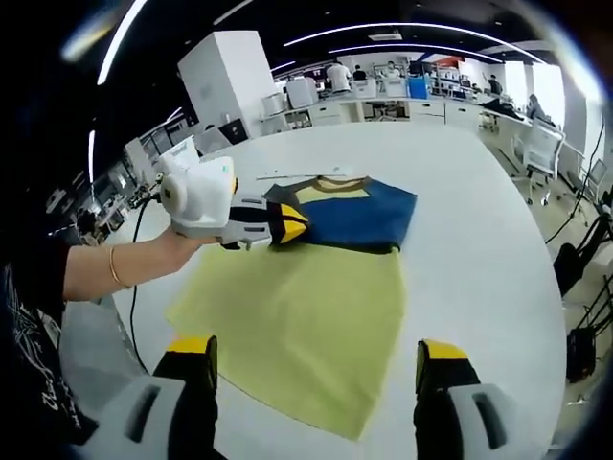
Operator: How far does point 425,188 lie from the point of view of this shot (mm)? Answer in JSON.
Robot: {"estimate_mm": 356}
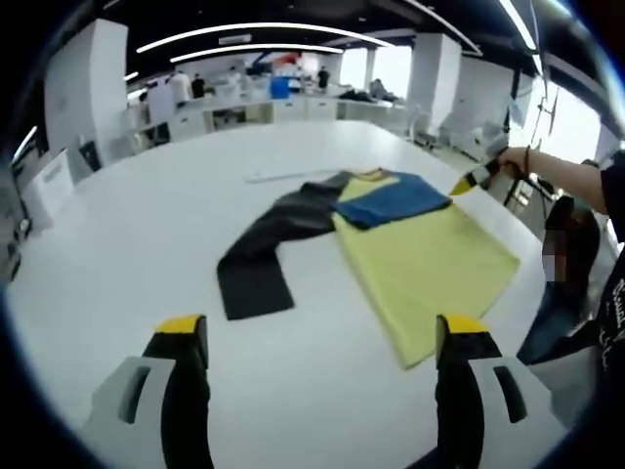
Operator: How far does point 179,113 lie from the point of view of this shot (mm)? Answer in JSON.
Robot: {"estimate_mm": 1579}
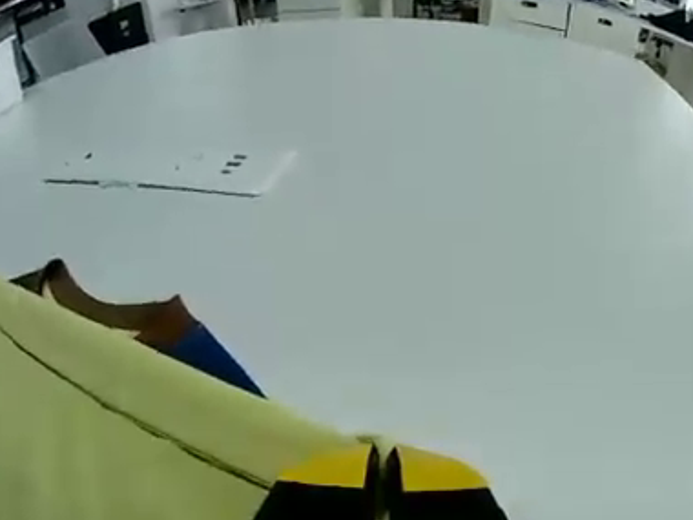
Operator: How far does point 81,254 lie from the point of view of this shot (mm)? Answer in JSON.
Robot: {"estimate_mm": 216}
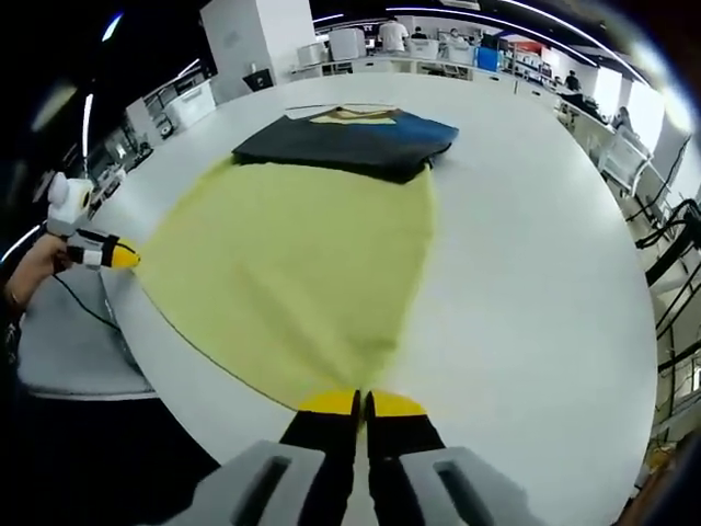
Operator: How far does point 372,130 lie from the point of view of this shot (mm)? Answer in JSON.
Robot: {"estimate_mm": 272}
